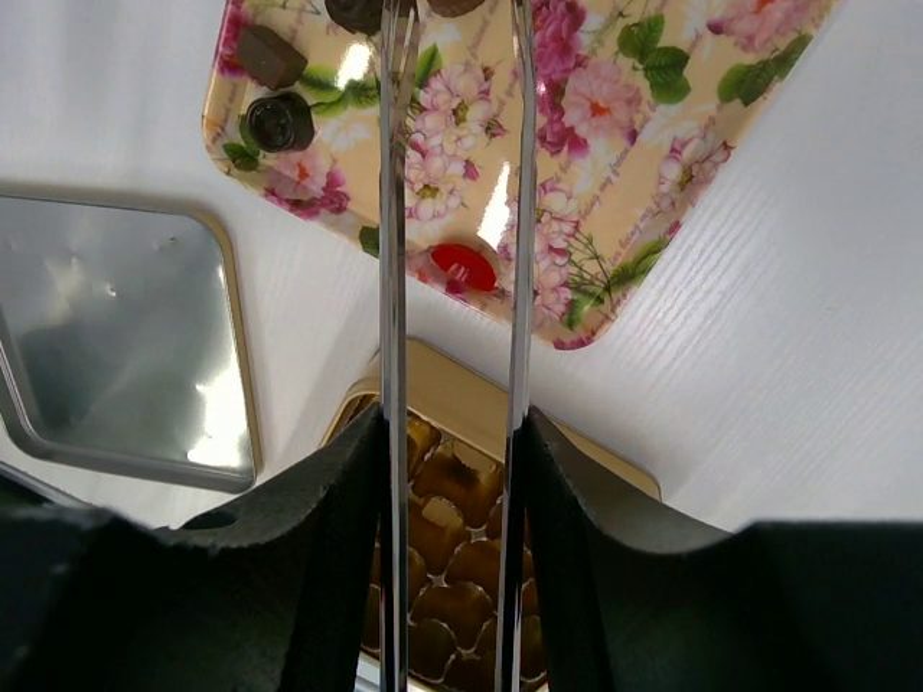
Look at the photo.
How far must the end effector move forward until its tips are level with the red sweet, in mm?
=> approximately 118 mm
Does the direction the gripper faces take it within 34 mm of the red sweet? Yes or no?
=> no
